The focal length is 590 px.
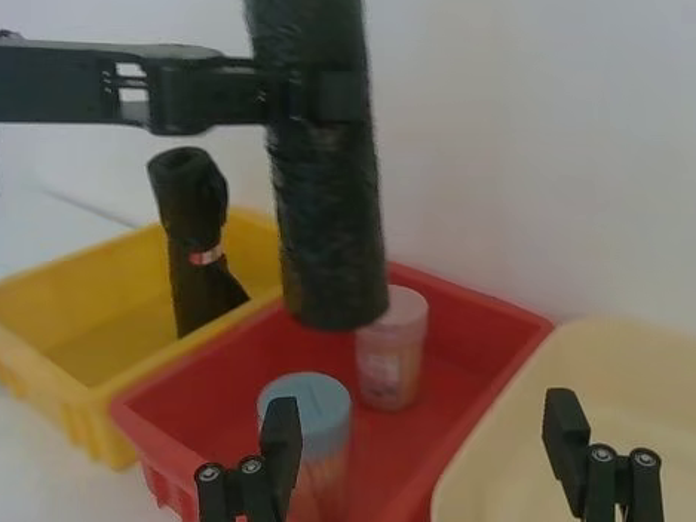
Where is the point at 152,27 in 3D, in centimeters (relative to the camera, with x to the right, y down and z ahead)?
(-17.8, -21.4, 55.9)

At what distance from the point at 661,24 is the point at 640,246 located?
0.452 ft

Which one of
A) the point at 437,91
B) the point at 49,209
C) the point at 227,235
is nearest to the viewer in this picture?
the point at 437,91

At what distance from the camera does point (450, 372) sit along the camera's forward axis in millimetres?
449

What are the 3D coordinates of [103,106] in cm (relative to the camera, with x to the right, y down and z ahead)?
(-8.5, -5.4, 21.2)

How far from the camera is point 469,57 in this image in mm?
393

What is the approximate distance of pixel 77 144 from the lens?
2.266 ft

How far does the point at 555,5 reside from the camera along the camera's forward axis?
0.35 metres

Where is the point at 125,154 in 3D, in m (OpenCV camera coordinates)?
(-0.237, -0.113, 0.651)

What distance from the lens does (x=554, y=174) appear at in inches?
15.35

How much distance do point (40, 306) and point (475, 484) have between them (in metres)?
0.36

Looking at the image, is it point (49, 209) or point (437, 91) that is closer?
point (437, 91)

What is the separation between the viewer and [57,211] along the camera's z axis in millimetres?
697

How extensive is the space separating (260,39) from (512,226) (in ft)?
0.86

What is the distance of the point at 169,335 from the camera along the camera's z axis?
19.60 inches

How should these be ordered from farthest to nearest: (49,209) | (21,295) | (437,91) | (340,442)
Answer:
1. (49,209)
2. (21,295)
3. (437,91)
4. (340,442)

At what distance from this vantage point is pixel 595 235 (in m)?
0.39

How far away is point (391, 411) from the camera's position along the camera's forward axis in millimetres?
414

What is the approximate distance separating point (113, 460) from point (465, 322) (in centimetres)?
25.6

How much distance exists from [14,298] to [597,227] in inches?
16.72

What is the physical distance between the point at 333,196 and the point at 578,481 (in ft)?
0.47

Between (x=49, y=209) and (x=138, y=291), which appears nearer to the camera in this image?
(x=138, y=291)

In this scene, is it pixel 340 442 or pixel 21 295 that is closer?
pixel 340 442
